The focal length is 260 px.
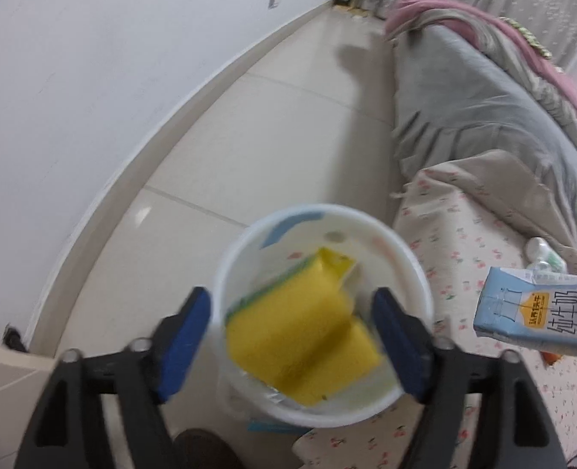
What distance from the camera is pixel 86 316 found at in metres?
0.392

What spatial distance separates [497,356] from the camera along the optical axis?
185 mm

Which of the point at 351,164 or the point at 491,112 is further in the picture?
the point at 351,164

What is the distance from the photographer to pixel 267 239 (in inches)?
9.19

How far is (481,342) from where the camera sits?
189mm

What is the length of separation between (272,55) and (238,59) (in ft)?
0.942

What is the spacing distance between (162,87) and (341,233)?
503mm

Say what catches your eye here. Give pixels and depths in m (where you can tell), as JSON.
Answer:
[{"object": "white bucket", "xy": [412, 272], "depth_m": 0.217}, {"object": "yellow sponge", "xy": [301, 341]}, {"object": "floor", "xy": [284, 119], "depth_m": 0.736}, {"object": "bed", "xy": [464, 255], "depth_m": 0.226}]

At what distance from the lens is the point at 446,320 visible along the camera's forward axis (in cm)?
19.3

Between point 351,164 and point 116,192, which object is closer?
point 116,192

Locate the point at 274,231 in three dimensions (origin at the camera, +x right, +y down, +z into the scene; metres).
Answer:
(-0.013, -0.002, 0.232)

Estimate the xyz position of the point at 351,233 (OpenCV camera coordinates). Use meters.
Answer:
(0.061, -0.001, 0.251)

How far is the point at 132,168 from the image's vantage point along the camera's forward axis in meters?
0.479

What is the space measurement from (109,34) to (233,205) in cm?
43.9

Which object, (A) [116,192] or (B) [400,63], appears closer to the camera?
(A) [116,192]

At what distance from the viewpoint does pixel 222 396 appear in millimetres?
294

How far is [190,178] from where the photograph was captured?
58.0cm

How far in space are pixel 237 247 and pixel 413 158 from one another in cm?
44.9
